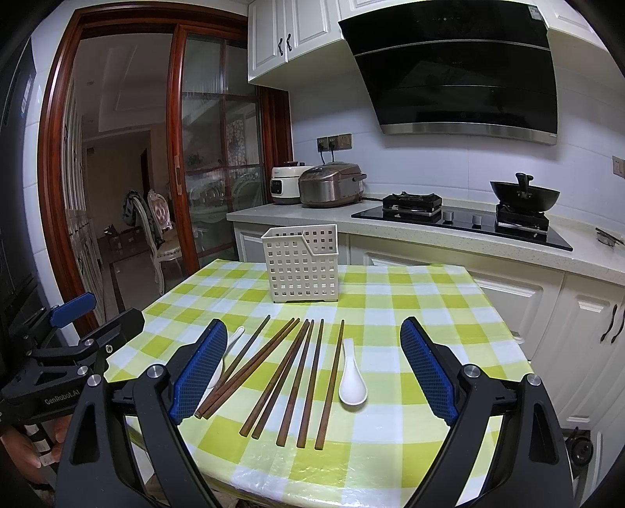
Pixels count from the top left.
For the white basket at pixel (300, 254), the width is 14 cm.
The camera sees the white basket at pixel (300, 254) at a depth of 47 cm.
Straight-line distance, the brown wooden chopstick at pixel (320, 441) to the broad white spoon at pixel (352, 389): 8 cm.
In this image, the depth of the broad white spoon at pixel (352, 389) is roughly 27 cm.
